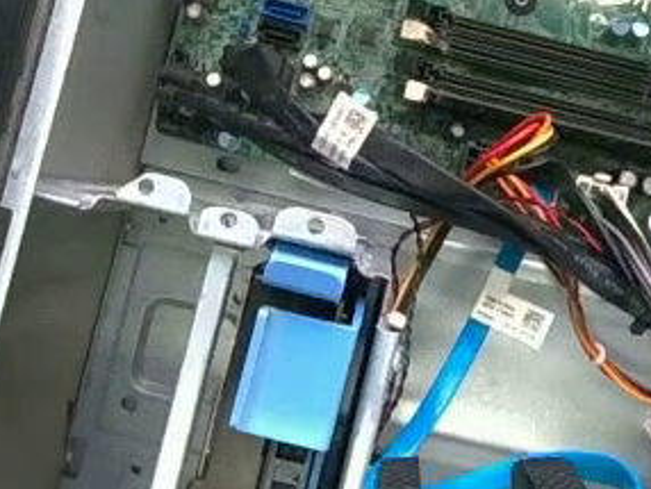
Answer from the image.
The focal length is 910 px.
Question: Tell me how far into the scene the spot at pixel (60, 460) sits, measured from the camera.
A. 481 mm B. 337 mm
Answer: B

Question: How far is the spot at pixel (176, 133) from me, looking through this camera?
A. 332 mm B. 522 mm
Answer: A

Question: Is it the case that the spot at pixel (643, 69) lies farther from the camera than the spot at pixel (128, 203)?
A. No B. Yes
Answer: B

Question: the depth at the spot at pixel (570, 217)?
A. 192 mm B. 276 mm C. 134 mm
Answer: B

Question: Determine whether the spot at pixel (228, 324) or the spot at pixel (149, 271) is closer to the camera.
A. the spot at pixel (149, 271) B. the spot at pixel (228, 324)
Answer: B

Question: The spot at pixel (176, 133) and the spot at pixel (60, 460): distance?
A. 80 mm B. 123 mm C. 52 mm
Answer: B

